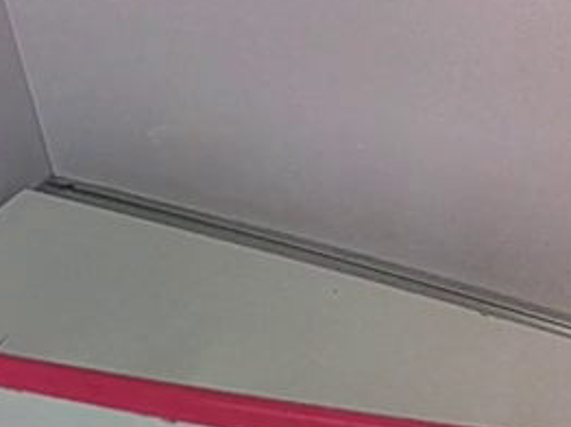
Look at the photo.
The 3D distance between pixel x=495, y=358 and pixel x=75, y=415 comes to 16 inches.
The range offset of pixel x=299, y=99 beyond pixel x=495, y=358 is 3 inches.
Along the camera's viewing axis, pixel x=382, y=103 is 21 inches out.
Pixel x=75, y=415 lies at roughly 5 inches from the camera.
In camera coordinates, pixel x=402, y=360 has a depth of 20 inches.
The estimated depth of pixel x=332, y=419 from the camera is 5 inches.
